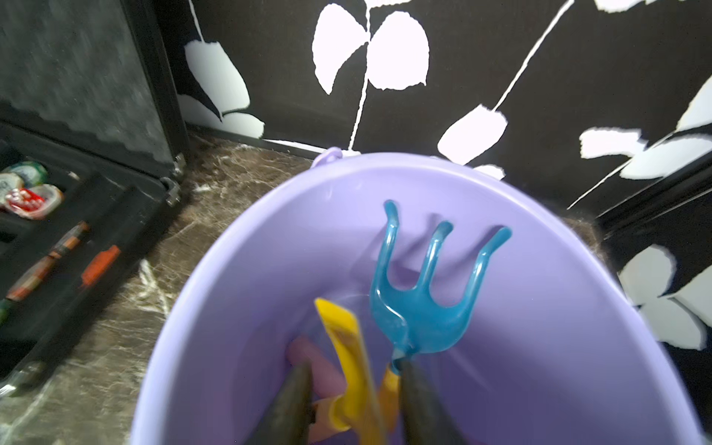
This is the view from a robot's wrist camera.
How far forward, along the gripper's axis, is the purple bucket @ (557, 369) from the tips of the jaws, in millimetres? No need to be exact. Approx. 33 millimeters.
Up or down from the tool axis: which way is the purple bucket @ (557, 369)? Down.
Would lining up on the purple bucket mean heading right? yes
